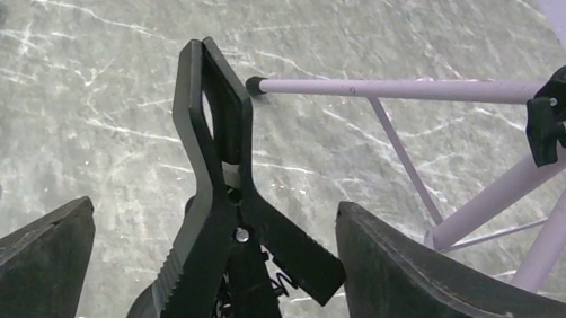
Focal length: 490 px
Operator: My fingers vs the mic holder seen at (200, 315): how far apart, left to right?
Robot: 0.002 m left
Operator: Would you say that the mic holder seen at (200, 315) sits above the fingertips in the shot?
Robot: no
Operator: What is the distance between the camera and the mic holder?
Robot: 0.130 m
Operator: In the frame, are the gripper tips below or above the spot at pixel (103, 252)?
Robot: above
